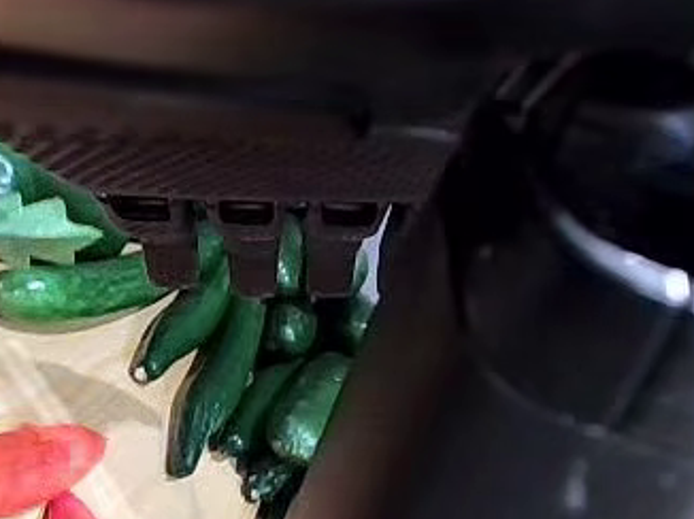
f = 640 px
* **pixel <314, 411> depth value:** 37.1 cm
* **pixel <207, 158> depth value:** 7.7 cm
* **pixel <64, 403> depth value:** 27.5 cm
